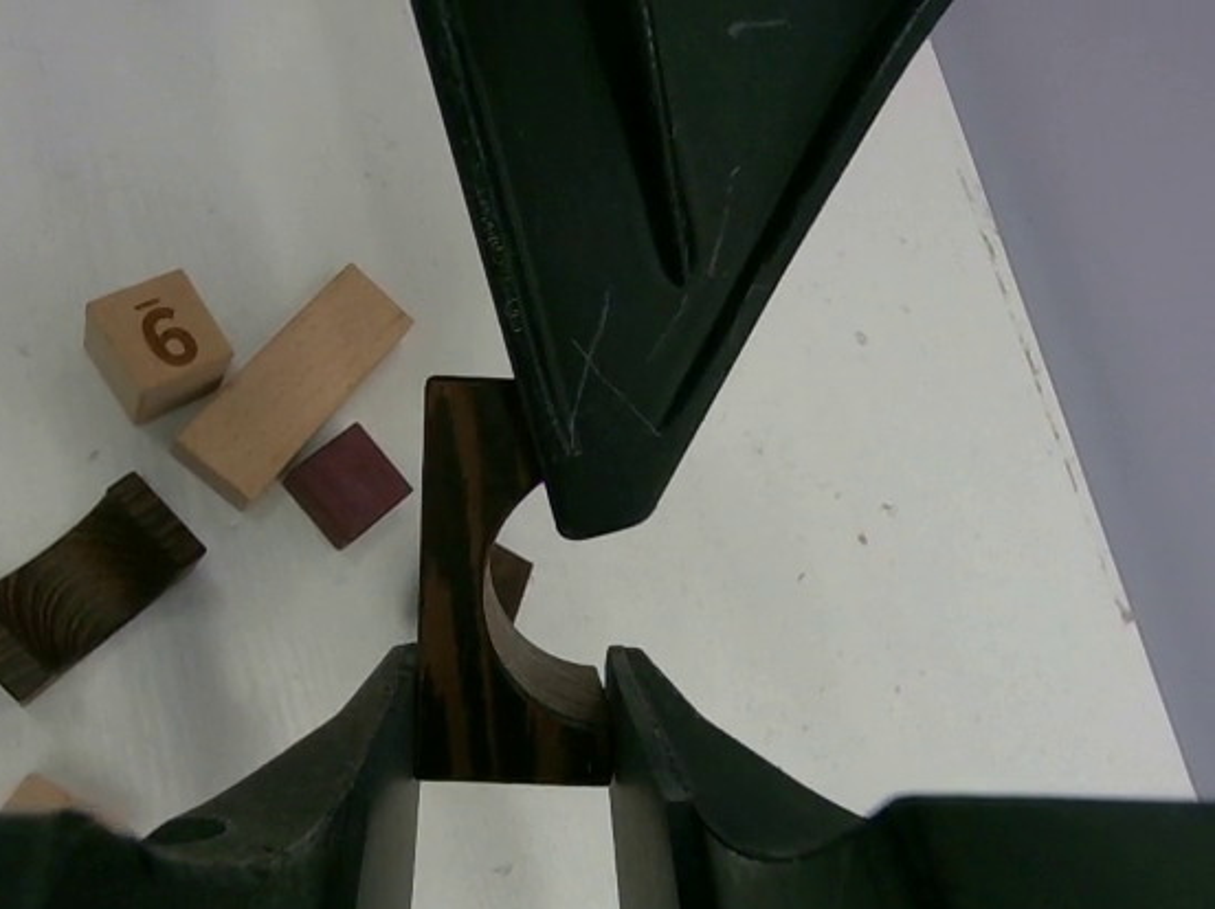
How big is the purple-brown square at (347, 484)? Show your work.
Actual size ~ 3.0 cm
Opposite edges: (310, 515), (383, 455)
Apparent size = sqrt((383 - 310)**2 + (515 - 455)**2) = 94 px
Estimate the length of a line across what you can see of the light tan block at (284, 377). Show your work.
Actual size ~ 2.9 cm
Opposite edges: (257, 352), (327, 419)
Apparent size = sqrt((327 - 257)**2 + (419 - 352)**2) = 97 px
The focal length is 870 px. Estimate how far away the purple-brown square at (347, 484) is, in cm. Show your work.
Distance = focal length * actual size / apparent size = 870 * 3.0 / 94 = 27.8 cm
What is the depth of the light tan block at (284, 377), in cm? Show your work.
Distance = focal length * actual size / apparent size = 870 * 2.9 / 97 = 26.0 cm
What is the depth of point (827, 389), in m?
0.394
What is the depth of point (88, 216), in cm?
26.7
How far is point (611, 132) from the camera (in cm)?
9.2
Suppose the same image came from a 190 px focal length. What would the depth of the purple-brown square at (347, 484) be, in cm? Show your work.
Distance = focal length * actual size / apparent size = 190 * 3.0 / 94 = 6.1 cm
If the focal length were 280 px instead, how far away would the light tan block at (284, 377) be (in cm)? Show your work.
Distance = focal length * actual size / apparent size = 280 * 2.9 / 97 = 8.4 cm
